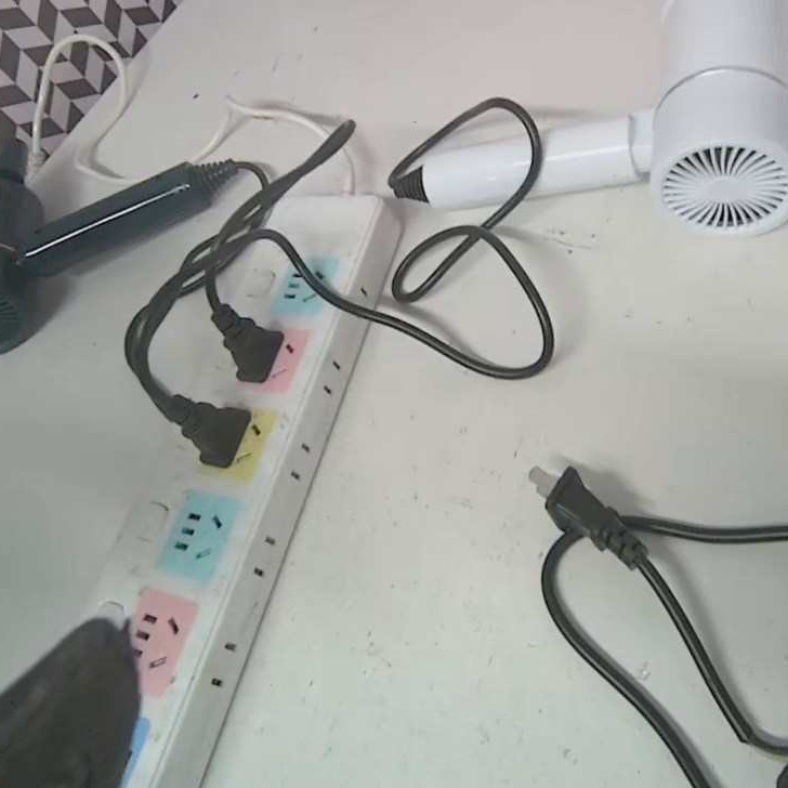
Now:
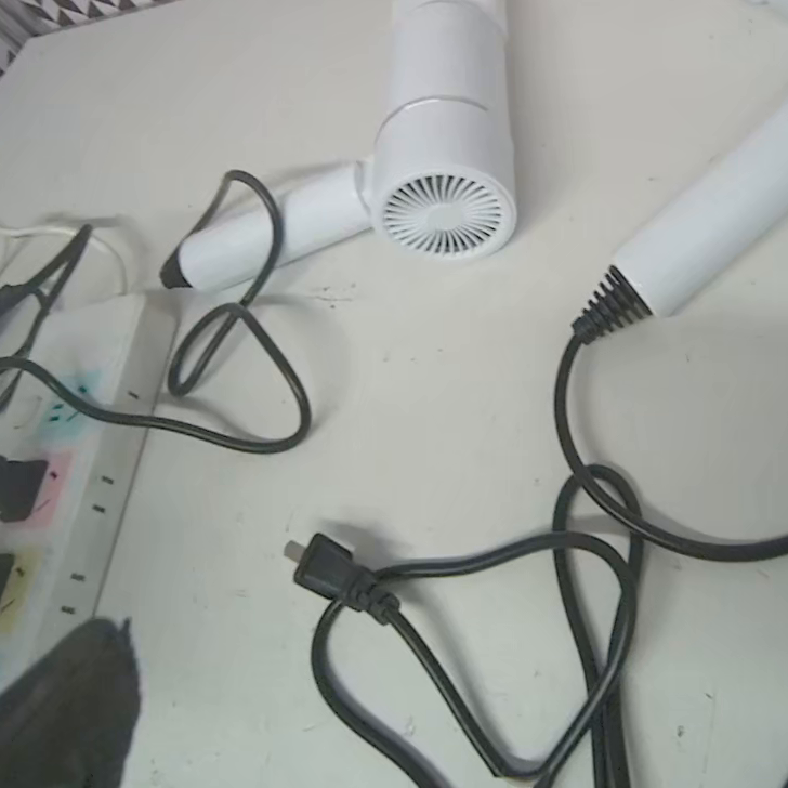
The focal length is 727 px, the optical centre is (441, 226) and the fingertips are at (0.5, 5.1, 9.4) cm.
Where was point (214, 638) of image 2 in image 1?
[436, 536]
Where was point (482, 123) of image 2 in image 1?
[787, 104]
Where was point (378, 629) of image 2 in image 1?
[622, 572]
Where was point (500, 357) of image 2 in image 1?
[758, 340]
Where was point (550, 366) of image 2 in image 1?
out of view
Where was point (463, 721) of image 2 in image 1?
[711, 682]
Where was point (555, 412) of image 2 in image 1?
out of view
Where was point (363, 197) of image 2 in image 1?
[633, 151]
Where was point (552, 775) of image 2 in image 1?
out of view
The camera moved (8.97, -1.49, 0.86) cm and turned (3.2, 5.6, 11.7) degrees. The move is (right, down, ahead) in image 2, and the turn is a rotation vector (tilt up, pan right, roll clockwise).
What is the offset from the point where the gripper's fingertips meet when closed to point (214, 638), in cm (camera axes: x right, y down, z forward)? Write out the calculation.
Match in image 1: (436, 536)
Lens distortion: small
With the camera's turn undone = (436, 536) rotated by (-3.2, -5.6, -11.7) degrees = (433, 587)
Shift in x = 433 - 214 = 219 px
Pixels from centre = 433 - 441 = -8 px
Depth = (focal length * move right - pixels from centre * move ahead) / shift = (727 * 8.97 - (-8) * 0.86) / 219 = (6521.19 - (-6.88)) / 219 = 6528.07 / 219 = 29.8 cm
Right of the camera ~ -9.4 cm
Down from the camera ~ 15.8 cm
From the fingertips = (right, down, depth) - fingertips = (-9.4, 15.8, 29.8) - (0.5, 5.1, 9.4) = (-9.9, 10.7, 20.4) cm
Between the fingers? no
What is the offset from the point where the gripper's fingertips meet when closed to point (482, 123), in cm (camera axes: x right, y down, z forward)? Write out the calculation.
Match in image 1: (787, 104)
Lens distortion: small
With the camera's turn undone = (787, 104) rotated by (-3.2, -5.6, -11.7) degrees = (675, 92)
Shift in x = 675 - 482 = 193 px
Pixels from centre = 675 - 441 = 234 px
Depth = (focal length * move right - pixels from centre * move ahead) / shift = (727 * 8.97 - 234 * 0.86) / 193 = (6521.19 - 201.24) / 193 = 6319.95 / 193 = 32.7 cm
Right of the camera ~ 1.8 cm
Down from the camera ~ -4.3 cm
From the fingertips = (right, down, depth) - fingertips = (1.8, -4.3, 32.7) - (0.5, 5.1, 9.4) = (1.3, -9.4, 23.3) cm
Between the fingers? no
